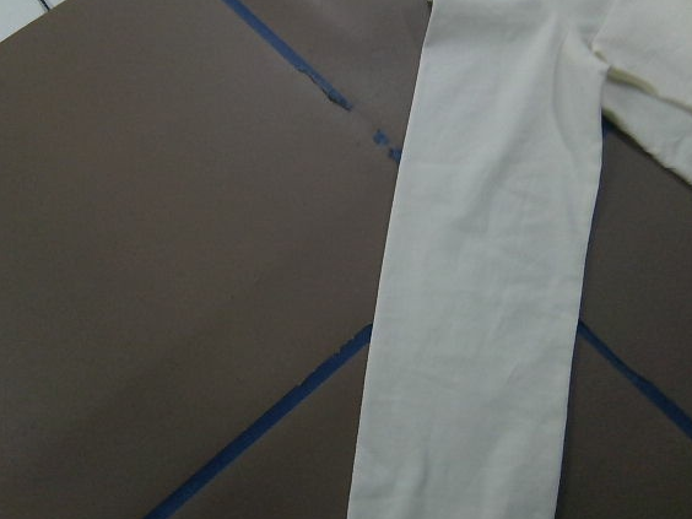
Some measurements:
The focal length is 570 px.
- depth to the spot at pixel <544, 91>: 44.7 centimeters.
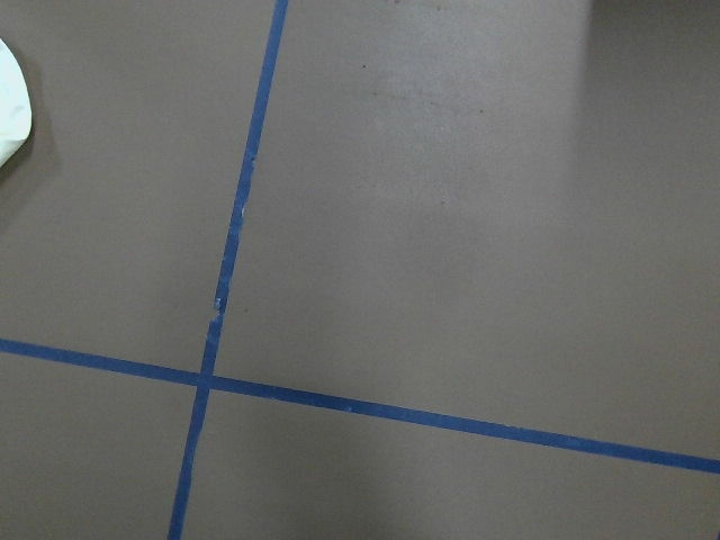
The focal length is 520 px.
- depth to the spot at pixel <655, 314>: 39.5 centimeters.
